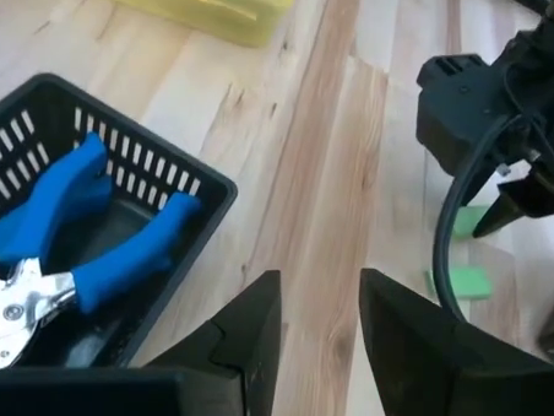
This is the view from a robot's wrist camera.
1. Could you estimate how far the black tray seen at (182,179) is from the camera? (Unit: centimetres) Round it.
22 cm.
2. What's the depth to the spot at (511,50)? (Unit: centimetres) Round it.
21 cm.
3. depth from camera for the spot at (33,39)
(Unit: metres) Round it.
0.27 m.
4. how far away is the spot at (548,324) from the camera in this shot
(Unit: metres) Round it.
0.29 m.
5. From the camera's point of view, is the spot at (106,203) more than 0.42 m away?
No.
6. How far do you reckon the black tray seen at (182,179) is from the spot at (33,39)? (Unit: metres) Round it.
0.16 m.
